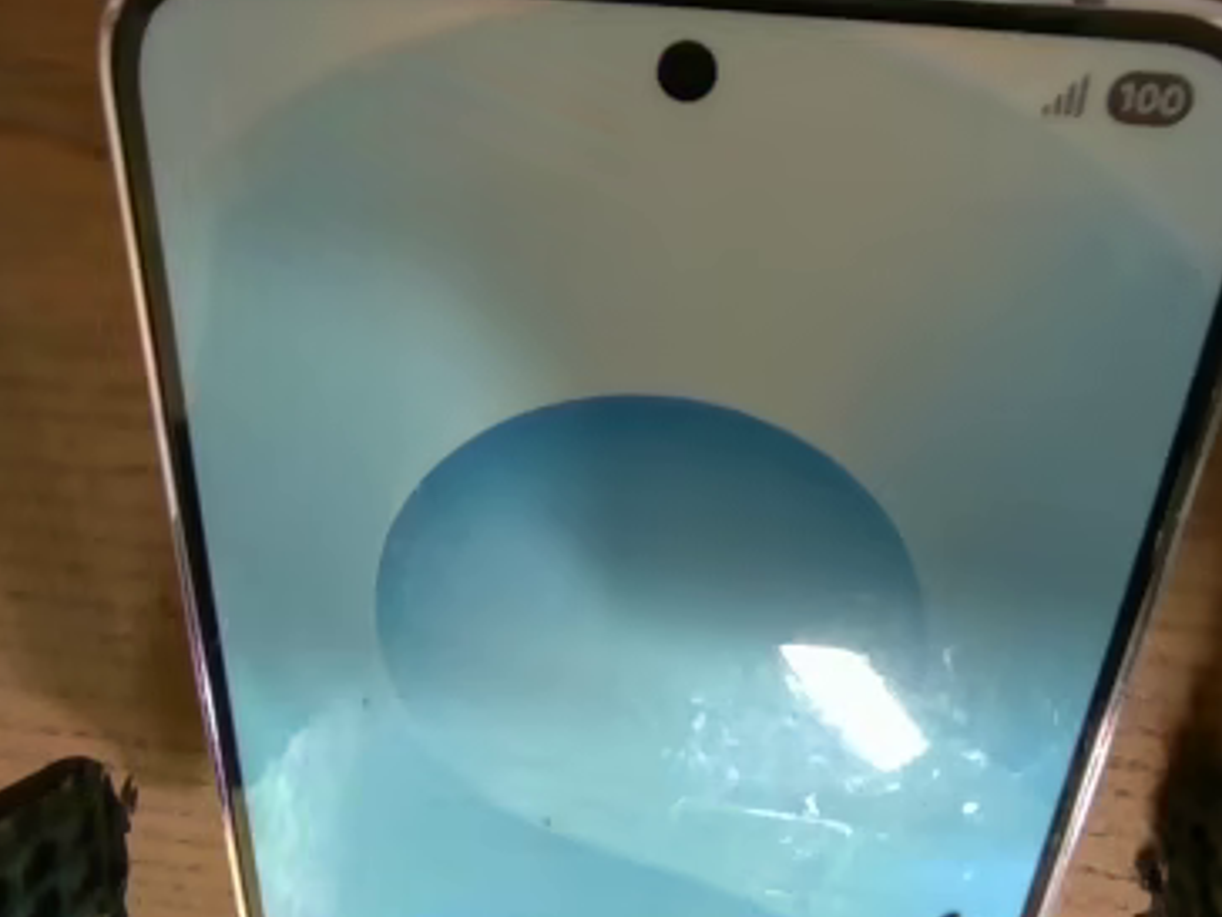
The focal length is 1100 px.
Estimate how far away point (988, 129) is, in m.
0.066
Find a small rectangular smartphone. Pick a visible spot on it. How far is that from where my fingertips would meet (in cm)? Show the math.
Where the fingertips would meet: pixel (628, 831), depth: about 9.5 cm
Small rectangular smartphone: pixel (703, 273), depth: about 7.0 cm
Ahead = object depth - fingertip depth = 7.0 - 9.5 = -2.5 cm
Right of the fingertips: about 0.5 cm
Down from the fingertips: about -4.5 cm
Total distance = sqrt(ahead^2 + right^2 + down^2) = sqrt((-2.5)^2 + 0.5^2 + (-4.5)^2) = 5.2 cm
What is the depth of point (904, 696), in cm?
8.4
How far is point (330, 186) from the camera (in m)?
0.069
